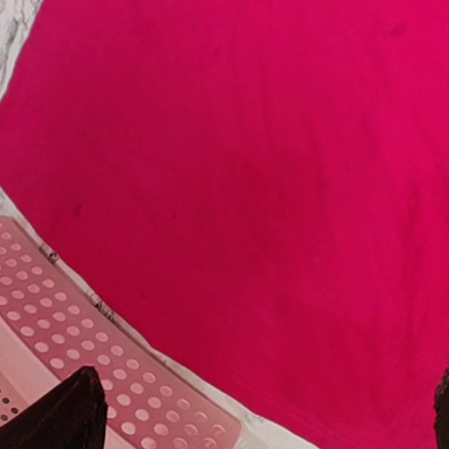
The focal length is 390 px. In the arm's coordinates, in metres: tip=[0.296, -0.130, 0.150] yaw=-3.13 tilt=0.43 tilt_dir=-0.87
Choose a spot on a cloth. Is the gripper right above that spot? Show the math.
Cloth: at (331, 154)
Going straight down, the gripper lands at: (334, 264)
Error right in the image ≈ -0.003 m
Error up in the image ≈ 0.061 m
Image right, in the arm's axes = (cos(yaw), sin(yaw)) = (cos(-3.13), sin(-3.13)) = (-1.000, -0.012)
Image up, in the arm's axes = (-sin(yaw), cos(yaw)) = (0.012, -1.000)
Move = error right × image right + error up × image up = -0.003 × (-1.000, -0.012) + 0.061 × (0.012, -1.000) = (0.004, -0.061) m
Target = tip + move = (0.296, -0.130) + (0.004, -0.061) = (0.300, -0.191) m
Distance to move = √(0.004² + (-0.061)²) = 0.061 m
Lined up (within 0.02 m)? 0.061 ≥ 0.02, so no
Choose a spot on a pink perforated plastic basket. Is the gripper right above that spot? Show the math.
Pink perforated plastic basket: at (21, 329)
Going straight down, the gripper lands at: (334, 264)
Error right in the image ≈ -0.181 m
Error up in the image ≈ -0.044 m
Image right, in the arm's axes = (cos(yaw), sin(yaw)) = (cos(-3.13), sin(-3.13)) = (-1.000, -0.012)
Image up, in the arm's axes = (-sin(yaw), cos(yaw)) = (0.012, -1.000)
Move = error right × image right + error up × image up = -0.181 × (-1.000, -0.012) + (-0.044) × (0.012, -1.000) = (0.180, 0.046) m
Target = tip + move = (0.296, -0.130) + (0.180, 0.046) = (0.476, -0.084) m
Distance to move = √(0.180² + 0.046²) = 0.186 m
Lined up (within 0.02 m)? 0.186 ≥ 0.02, so no
